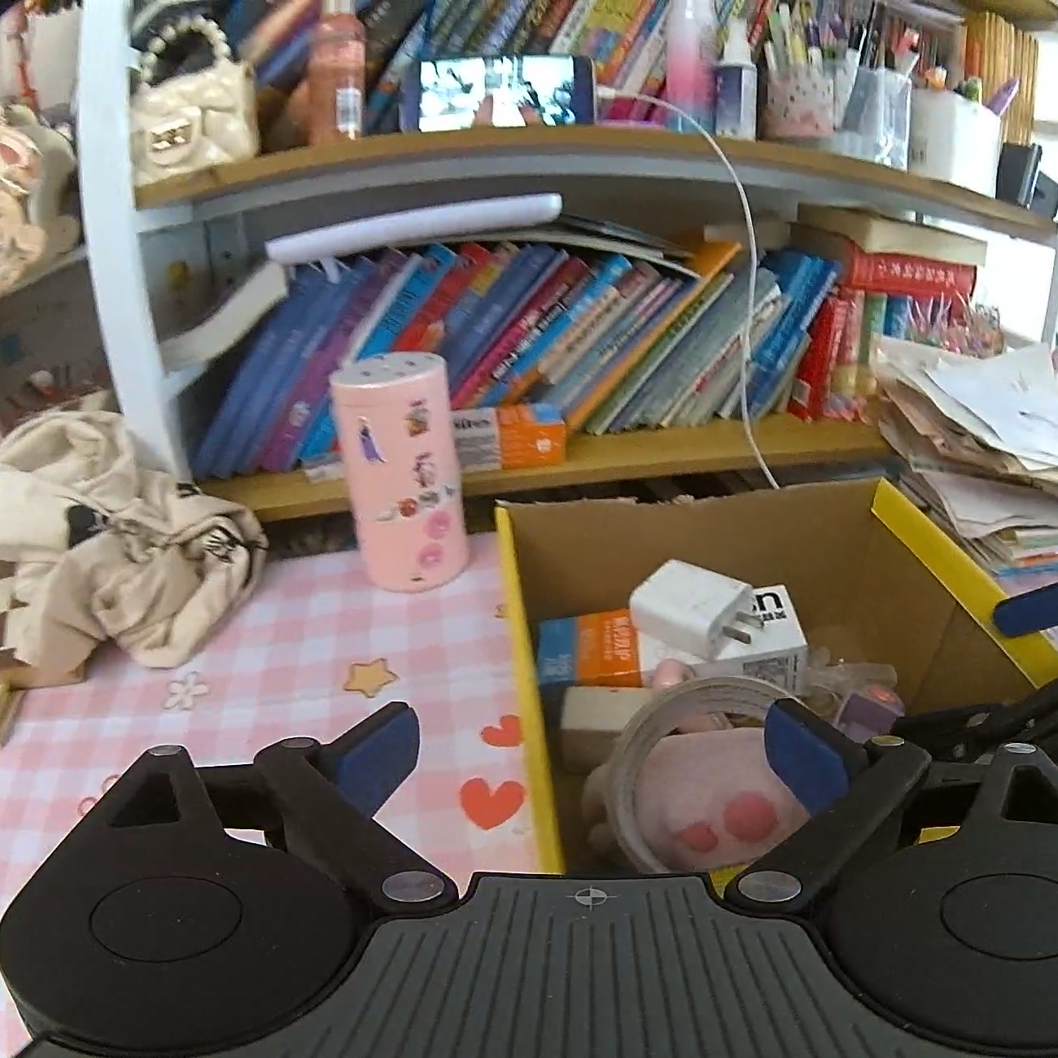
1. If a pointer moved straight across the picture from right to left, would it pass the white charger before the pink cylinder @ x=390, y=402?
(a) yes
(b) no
(a) yes
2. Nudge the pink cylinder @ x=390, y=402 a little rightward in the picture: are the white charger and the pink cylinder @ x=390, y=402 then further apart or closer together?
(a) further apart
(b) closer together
(b) closer together
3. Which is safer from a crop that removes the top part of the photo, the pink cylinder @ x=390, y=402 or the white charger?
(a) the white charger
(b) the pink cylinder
(a) the white charger
